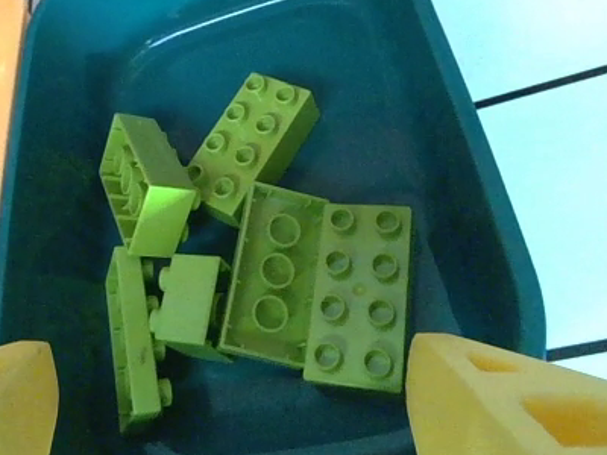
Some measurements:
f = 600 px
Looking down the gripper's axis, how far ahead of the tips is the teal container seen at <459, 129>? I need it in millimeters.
~93 millimeters
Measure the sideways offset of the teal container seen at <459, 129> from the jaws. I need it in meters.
right: 0.069 meters
